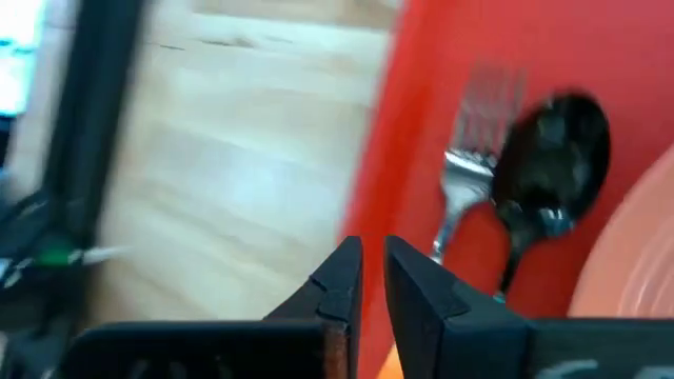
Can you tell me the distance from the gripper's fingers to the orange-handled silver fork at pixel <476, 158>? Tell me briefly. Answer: About 3.5 inches straight-line.
